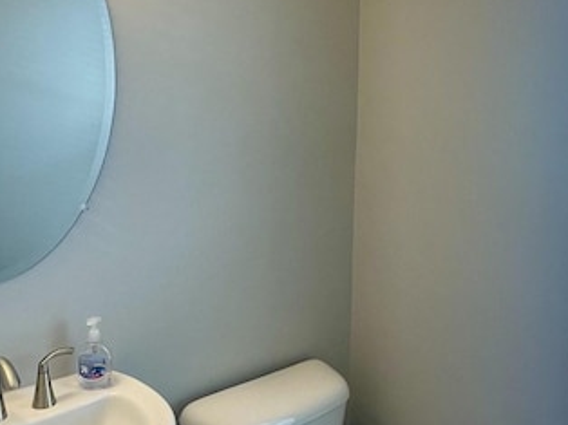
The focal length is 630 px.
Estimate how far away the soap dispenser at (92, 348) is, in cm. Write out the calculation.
Edge pixels: (89, 317), (96, 388)
True span ~ 15.3 cm
Apparent span = sqrt((96 - 89)**2 + (388 - 317)**2) = 71 px
Depth = focal length * true span / apparent span = 630 * 15.3 / 71 = 135.8 cm
